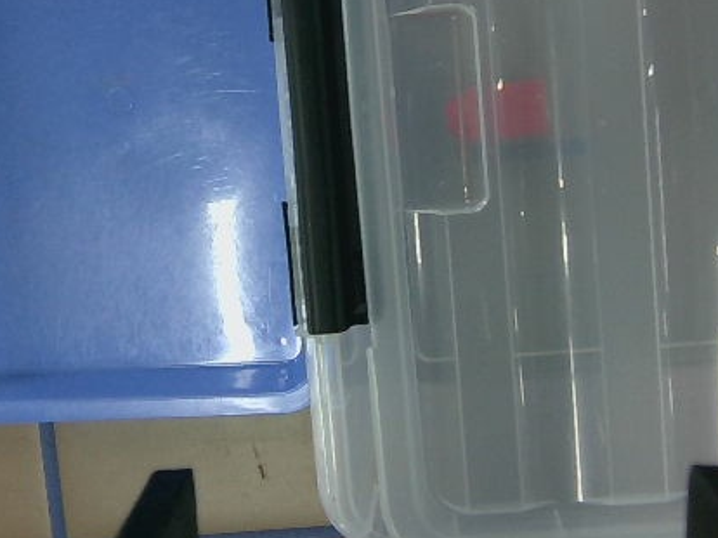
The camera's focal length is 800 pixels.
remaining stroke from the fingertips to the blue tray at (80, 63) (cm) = 35.4
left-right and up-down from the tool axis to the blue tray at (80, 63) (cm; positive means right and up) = (-20.3, 9.8)
